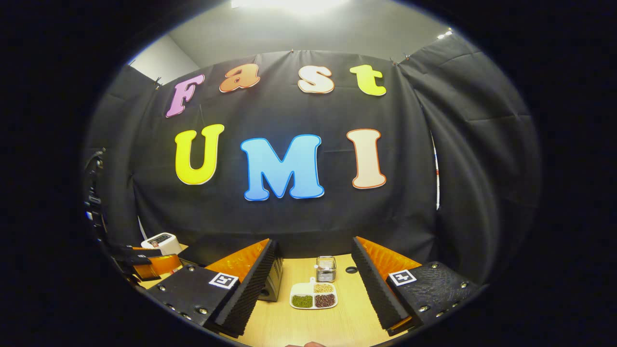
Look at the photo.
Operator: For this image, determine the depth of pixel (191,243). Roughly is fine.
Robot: about 0.59 metres
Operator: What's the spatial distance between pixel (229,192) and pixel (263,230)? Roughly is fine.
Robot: about 0.25 metres
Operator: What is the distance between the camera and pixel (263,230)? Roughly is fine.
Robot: about 0.65 metres
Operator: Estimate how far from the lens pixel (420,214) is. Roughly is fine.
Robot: about 0.67 metres
